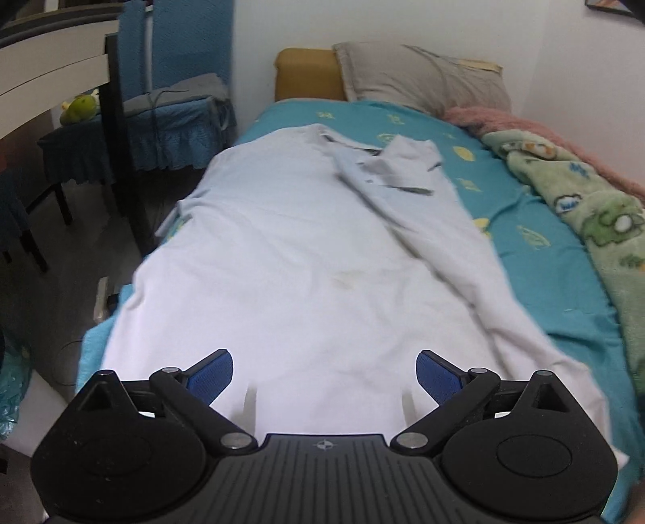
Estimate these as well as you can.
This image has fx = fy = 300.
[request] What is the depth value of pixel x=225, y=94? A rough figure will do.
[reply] 85 centimeters
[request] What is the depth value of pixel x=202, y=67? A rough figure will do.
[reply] 91 centimeters
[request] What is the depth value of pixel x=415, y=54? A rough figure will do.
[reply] 80 centimeters
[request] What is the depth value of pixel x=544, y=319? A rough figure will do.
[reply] 27 centimeters
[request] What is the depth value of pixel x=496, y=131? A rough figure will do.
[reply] 65 centimeters
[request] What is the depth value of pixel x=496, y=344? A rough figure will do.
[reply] 22 centimeters
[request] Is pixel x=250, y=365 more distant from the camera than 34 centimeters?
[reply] No
